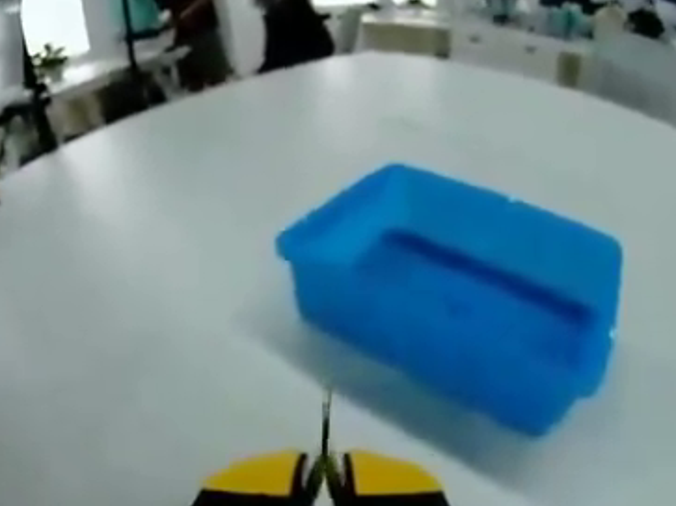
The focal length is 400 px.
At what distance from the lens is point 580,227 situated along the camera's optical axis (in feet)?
0.676

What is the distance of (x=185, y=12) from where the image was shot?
1.912 m

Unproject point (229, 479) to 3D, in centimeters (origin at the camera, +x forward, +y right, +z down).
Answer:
(8.0, -2.5, 5.4)

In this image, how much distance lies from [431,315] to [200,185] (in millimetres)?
304

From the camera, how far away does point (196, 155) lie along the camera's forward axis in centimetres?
45.4

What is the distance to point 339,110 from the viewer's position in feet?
1.881

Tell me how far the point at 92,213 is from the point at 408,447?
37.2cm

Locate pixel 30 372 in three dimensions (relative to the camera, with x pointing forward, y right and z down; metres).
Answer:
(0.189, -0.198, 0.078)

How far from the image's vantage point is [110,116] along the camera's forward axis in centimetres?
216.6

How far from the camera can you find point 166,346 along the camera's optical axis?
0.701ft

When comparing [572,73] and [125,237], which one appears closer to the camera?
[125,237]

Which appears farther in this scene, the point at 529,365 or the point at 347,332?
the point at 347,332

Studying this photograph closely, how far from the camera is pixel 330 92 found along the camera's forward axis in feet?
2.216

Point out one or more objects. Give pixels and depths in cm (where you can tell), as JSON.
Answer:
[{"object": "thin tweezers", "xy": [324, 430]}, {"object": "container", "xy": [453, 289], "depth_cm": 24.4}]

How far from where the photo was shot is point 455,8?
4503 mm

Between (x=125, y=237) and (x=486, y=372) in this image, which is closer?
(x=486, y=372)

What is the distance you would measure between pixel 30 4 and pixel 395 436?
4604 millimetres

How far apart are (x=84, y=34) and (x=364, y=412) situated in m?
4.624
